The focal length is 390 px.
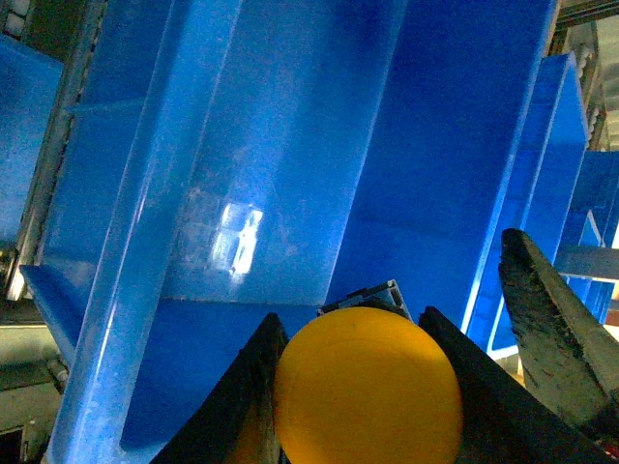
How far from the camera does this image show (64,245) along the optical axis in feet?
0.848

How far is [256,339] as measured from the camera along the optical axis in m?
0.083

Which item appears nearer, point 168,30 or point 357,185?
point 168,30

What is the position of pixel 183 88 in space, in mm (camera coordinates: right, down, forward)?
(-42, -50, 129)

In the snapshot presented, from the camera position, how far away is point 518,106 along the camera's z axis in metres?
0.384

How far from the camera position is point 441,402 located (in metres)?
0.071

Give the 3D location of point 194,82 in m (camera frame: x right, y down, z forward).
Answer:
(-0.039, -0.053, 0.131)

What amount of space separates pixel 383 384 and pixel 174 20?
129 mm

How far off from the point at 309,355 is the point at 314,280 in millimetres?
376

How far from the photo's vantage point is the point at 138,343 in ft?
0.447

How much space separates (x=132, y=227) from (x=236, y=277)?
0.807ft

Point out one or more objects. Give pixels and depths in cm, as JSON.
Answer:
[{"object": "yellow button", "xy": [367, 396], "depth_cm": 7.2}]

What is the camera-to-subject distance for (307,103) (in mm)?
392

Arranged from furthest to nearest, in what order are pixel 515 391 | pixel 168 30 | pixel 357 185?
1. pixel 357 185
2. pixel 168 30
3. pixel 515 391

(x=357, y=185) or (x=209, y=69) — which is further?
(x=357, y=185)

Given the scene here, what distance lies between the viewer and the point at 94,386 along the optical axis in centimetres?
12.9

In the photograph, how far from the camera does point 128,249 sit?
127mm

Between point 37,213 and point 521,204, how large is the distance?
0.561 meters
